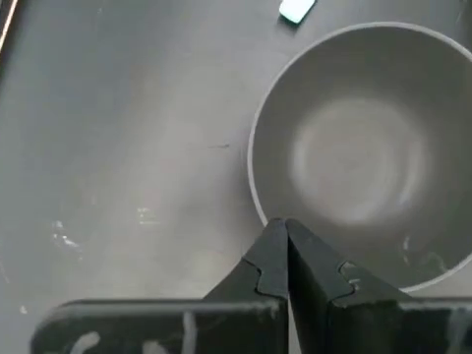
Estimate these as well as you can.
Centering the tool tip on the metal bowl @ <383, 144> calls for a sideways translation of 85 mm right.
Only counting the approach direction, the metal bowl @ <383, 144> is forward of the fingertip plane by 139 mm.
